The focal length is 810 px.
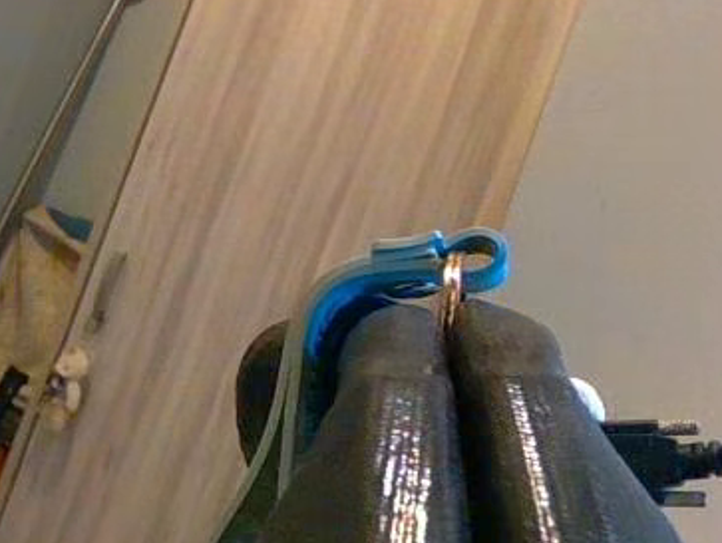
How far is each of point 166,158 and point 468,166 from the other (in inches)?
14.43

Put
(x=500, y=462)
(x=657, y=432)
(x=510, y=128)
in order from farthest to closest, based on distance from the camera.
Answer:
(x=510, y=128)
(x=657, y=432)
(x=500, y=462)

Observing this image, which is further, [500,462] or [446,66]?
[446,66]

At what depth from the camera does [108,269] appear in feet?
3.317

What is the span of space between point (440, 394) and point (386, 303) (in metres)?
0.032

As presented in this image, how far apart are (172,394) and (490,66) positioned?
1.777 ft

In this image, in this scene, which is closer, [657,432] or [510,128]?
[657,432]

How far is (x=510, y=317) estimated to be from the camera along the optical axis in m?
0.092

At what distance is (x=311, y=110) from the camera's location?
0.977 meters

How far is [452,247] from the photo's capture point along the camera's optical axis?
0.114 m

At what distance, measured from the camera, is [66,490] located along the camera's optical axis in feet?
3.309

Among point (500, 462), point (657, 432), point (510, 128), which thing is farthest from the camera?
point (510, 128)

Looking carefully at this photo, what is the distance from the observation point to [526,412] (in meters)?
0.069

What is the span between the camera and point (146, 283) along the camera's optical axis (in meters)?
1.002

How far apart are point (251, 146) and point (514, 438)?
0.946 m

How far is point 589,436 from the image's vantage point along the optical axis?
2.68 inches

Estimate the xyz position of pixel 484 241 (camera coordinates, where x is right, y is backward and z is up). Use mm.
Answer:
(20, -130, 5)

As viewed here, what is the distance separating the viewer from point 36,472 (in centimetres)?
101.7

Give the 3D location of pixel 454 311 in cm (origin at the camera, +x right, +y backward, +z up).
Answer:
(1.1, -9.9, -0.5)

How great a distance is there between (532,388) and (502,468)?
0.40 inches

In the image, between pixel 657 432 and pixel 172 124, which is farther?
pixel 172 124

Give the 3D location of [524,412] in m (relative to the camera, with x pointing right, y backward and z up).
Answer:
(0.014, -0.069, -0.012)

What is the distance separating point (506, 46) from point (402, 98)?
13.2 cm
